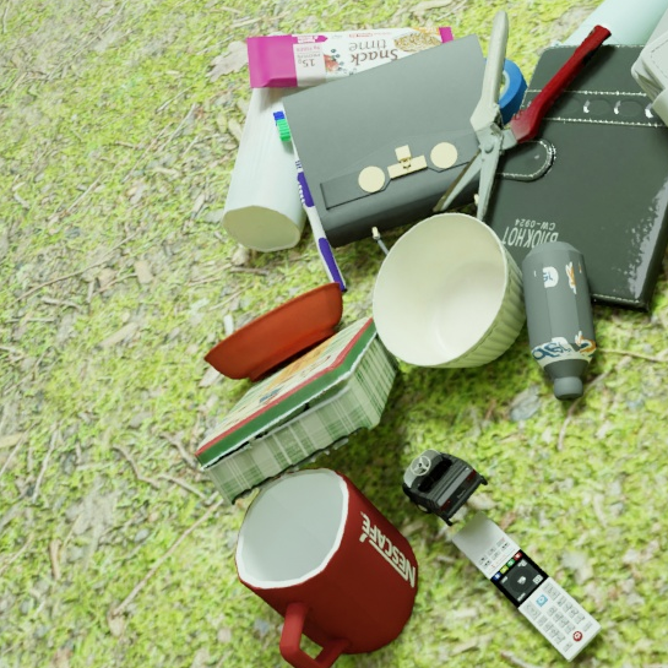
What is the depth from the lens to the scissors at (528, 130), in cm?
90.0
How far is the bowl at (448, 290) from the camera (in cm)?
82.9
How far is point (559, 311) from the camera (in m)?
0.767
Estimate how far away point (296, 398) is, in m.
0.754
